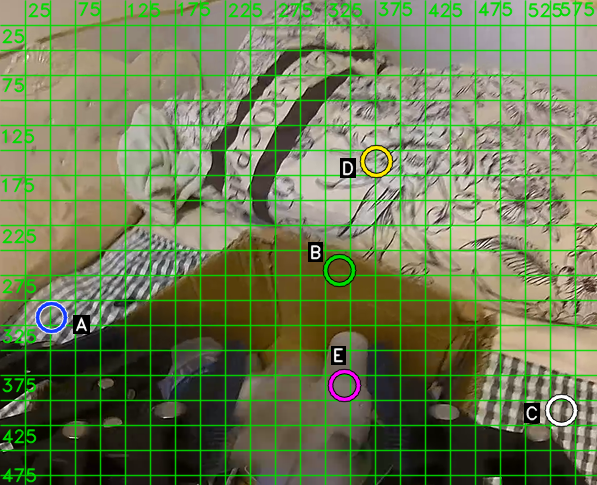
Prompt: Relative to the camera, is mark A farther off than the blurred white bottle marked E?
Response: Yes.

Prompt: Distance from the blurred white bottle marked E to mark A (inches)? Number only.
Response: 18.7

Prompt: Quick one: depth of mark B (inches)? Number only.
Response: 10.5

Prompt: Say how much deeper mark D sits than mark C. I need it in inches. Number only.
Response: 6.3

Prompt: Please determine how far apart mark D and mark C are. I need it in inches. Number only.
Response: 14.7

